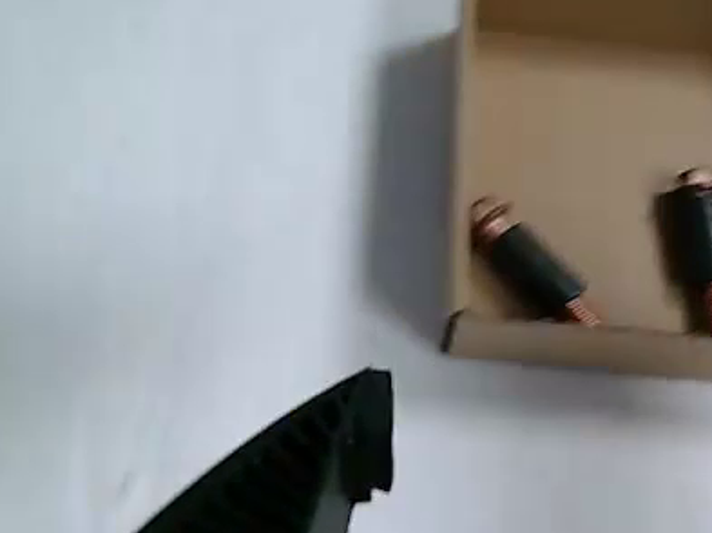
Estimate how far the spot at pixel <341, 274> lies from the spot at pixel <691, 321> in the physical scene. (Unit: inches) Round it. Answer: 5 inches
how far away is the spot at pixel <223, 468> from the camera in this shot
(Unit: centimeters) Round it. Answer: 11 centimeters
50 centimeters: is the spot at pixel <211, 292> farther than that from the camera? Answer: no
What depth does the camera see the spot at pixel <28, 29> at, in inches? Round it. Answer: 14 inches
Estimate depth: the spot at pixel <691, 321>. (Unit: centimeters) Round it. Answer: 30 centimeters
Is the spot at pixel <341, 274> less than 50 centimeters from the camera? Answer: yes
